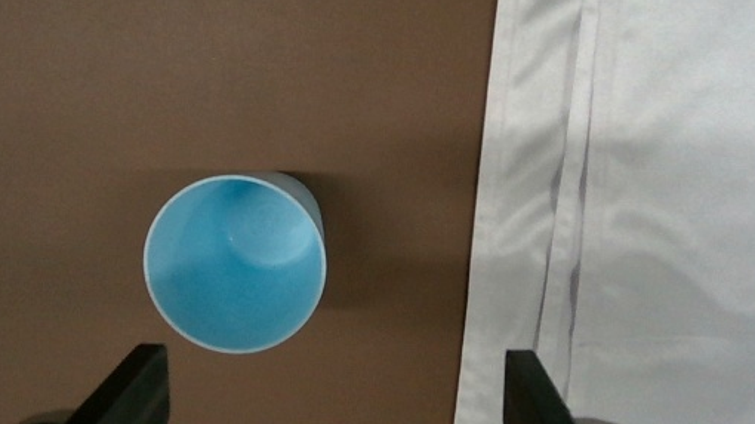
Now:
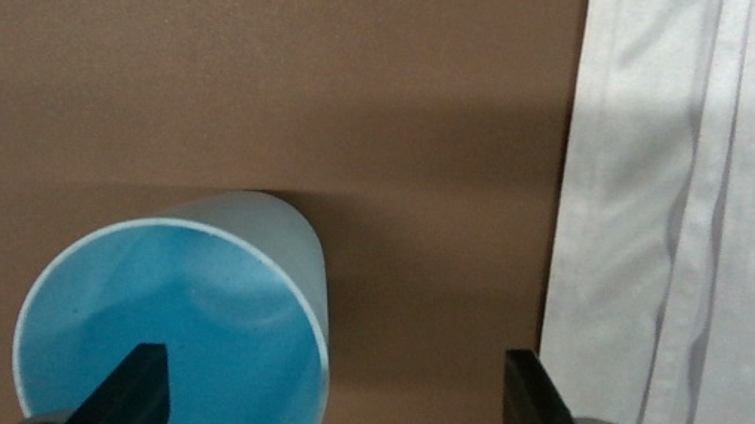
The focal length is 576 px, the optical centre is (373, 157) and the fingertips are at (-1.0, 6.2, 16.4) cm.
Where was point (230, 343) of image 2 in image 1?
[258, 276]
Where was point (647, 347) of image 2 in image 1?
[541, 274]
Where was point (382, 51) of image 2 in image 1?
[358, 77]
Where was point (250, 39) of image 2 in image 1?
[271, 70]
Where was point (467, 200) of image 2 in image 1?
[417, 178]
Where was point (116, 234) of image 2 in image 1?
[199, 192]
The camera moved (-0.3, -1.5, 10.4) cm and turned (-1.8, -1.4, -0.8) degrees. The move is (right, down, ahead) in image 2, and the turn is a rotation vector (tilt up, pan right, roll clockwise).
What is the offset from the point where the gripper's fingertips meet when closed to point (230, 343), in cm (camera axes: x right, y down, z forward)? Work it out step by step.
Match in image 1: (258, 276)
Lens distortion: small
Without the rotation = (258, 276) rotated by (1.8, 1.4, 0.8) degrees = (272, 255)
Disparity in y = 255 - 343 = -88 px
Pixels from centre = 255 - 157 = 98 px
Depth = (focal length * move down - pixels from centre * move ahead) / disparity = (576 * (-1.5) - 98 * 10.4) / (-88) = (-864 - 1019.2) / (-88) = -1883.2 / (-88) = 21.4 cm
Right of the camera = (x - centre x) * depth / focal length = (230 - 373) * 21.4 / 576 = -5.3 cm
Down from the camera = (y - centre y) * depth / focal length = (343 - 157) * 21.4 / 576 = 6.9 cm
Offset = (right, down, depth) - fingertips = (-5.3, 6.9, 21.4) - (-1.0, 6.2, 16.4) = (-4.3, 0.7, 5.0) cm
If I closed now, would that point be between the fingertips? no
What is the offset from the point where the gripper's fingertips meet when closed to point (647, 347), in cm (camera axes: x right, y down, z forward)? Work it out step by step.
Match in image 1: (541, 274)
Lens distortion: small
Without the rotation = (541, 274) rotated by (1.8, 1.4, 0.8) degrees = (554, 258)
Disparity in x = 554 - 647 = -93 px
Pixels from centre = 554 - 373 = 181 px
Depth = (focal length * move right - pixels from centre * move ahead) / disparity = (576 * (-0.3) - 181 * 10.4) / (-93) = (-172.8 - 1882.4) / (-93) = -2055.2 / (-93) = 22.1 cm
Right of the camera = (x - centre x) * depth / focal length = (647 - 373) * 22.1 / 576 = 10.5 cm
Down from the camera = (y - centre y) * depth / focal length = (347 - 157) * 22.1 / 576 = 7.3 cm
Offset = (right, down, depth) - fingertips = (10.5, 7.3, 22.1) - (-1.0, 6.2, 16.4) = (11.5, 1.1, 5.7) cm
If I closed now, would that point be between the fingertips? no
